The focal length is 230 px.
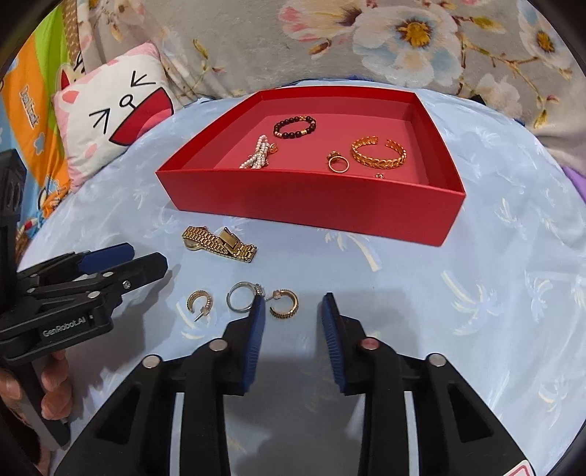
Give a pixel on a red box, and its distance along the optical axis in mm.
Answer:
[311, 204], 150 mm

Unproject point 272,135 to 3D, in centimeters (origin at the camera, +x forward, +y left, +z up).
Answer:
(28.1, 2.9, 15.1)

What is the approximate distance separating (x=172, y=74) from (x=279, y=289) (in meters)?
0.707

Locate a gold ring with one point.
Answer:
(337,163)

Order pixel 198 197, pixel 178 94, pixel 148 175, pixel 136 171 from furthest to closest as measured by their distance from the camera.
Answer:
pixel 178 94 → pixel 136 171 → pixel 148 175 → pixel 198 197

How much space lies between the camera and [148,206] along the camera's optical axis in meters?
0.224

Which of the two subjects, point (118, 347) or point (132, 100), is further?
point (132, 100)

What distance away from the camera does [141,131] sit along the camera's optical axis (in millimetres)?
409

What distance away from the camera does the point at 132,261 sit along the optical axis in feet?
0.383

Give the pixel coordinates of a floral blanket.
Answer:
[366,40]

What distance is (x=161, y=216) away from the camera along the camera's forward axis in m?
0.206

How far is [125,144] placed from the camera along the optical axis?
39.6cm

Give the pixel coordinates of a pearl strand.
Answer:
[256, 156]

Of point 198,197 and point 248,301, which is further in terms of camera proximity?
point 198,197

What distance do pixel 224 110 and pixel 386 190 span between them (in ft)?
1.345

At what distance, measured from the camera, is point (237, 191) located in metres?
0.160

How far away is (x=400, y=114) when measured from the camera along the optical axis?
0.266 meters

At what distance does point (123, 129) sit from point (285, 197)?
521mm

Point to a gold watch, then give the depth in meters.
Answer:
(219, 243), 0.165 meters

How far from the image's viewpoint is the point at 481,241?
13.5 centimetres

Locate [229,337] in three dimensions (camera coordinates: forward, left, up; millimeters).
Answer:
(85, 26, -37)

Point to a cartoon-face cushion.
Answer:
(117,109)

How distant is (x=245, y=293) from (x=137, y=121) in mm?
542
